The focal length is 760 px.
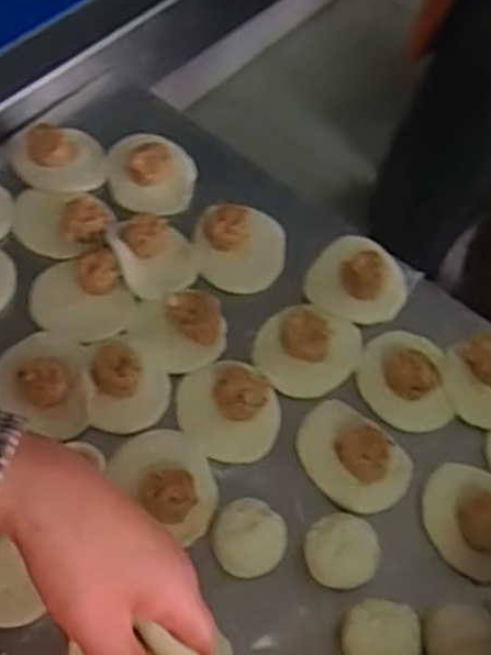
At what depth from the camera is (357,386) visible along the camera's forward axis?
0.65 metres

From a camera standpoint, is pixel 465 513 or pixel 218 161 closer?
pixel 465 513

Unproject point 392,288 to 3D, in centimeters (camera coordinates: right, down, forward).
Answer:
(13.1, -3.4, 69.9)

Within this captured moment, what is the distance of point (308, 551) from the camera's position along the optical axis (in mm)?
557

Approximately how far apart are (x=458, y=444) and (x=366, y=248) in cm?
18.9

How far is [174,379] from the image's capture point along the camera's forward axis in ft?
2.10

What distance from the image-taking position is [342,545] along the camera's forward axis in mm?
547

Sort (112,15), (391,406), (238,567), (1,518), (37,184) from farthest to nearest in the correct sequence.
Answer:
(112,15)
(37,184)
(391,406)
(238,567)
(1,518)

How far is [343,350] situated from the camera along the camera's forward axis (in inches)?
26.33

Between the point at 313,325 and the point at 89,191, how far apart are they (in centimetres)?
25.5

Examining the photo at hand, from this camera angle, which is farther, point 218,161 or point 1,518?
point 218,161

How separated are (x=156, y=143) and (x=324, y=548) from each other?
0.41 meters

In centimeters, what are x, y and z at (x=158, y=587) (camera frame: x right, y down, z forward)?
(-3.6, 10.8, 31.2)

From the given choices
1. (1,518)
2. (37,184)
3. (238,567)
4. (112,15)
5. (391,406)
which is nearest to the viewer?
(1,518)

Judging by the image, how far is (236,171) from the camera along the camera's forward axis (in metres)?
0.78

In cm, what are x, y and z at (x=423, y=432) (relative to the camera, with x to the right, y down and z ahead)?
(14.8, 8.9, 65.0)

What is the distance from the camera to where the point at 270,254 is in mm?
704

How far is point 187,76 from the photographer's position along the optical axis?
1.86 m

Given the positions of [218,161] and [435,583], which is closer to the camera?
[435,583]

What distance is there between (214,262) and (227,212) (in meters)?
0.05

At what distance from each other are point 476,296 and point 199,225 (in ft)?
1.24

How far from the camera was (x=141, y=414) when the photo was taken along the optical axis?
62.2cm

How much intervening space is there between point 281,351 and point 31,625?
0.972ft
